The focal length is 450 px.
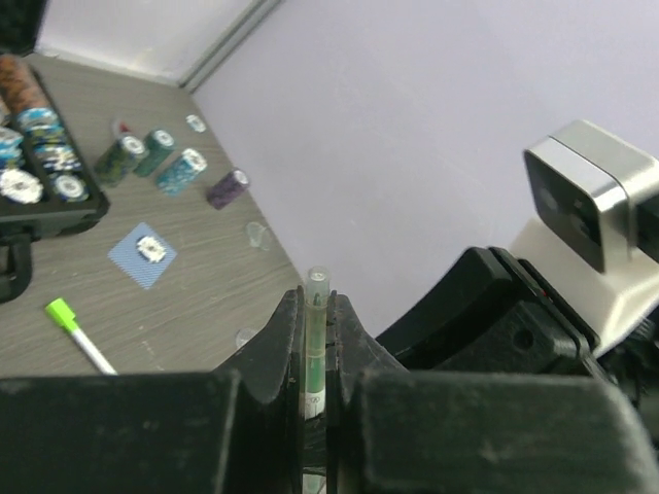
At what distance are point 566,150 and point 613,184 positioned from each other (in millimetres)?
22

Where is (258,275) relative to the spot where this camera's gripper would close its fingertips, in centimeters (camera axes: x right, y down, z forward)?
(-11.1, 2.8, 58.3)

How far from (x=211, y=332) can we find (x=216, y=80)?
1.789 feet

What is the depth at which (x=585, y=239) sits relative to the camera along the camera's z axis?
15.6cm

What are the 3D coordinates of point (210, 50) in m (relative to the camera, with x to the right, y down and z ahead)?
(-0.231, -0.381, 0.859)

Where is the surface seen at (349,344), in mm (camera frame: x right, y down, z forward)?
(4, 21, 97)

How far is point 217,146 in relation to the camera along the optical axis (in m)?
0.859

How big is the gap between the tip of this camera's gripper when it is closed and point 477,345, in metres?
0.064

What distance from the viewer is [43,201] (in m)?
0.434

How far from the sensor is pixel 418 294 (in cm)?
78.5

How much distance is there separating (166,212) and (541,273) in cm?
56.0

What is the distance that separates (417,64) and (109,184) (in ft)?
1.688

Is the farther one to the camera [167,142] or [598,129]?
[167,142]

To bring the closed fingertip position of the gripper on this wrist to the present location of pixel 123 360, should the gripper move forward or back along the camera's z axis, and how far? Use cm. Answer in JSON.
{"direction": "forward", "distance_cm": 31.0}

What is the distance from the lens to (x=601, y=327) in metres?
0.156

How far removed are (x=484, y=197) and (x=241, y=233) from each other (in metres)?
0.407

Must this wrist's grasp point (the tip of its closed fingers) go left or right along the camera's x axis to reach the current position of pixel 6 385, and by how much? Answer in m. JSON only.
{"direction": "left", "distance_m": 0.020}

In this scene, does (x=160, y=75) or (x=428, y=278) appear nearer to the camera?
(x=428, y=278)

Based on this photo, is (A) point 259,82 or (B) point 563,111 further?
(A) point 259,82

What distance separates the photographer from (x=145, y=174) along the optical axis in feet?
2.077

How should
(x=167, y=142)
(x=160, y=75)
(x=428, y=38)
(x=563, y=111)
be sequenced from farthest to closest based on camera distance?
1. (x=160, y=75)
2. (x=428, y=38)
3. (x=563, y=111)
4. (x=167, y=142)

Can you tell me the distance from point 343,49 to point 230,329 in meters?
0.519

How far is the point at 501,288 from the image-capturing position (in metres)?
0.175

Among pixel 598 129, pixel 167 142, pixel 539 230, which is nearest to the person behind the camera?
pixel 598 129

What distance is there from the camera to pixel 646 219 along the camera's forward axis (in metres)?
0.139

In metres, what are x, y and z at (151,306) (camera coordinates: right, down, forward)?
(-0.213, 0.071, 0.527)

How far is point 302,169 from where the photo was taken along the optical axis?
839 millimetres
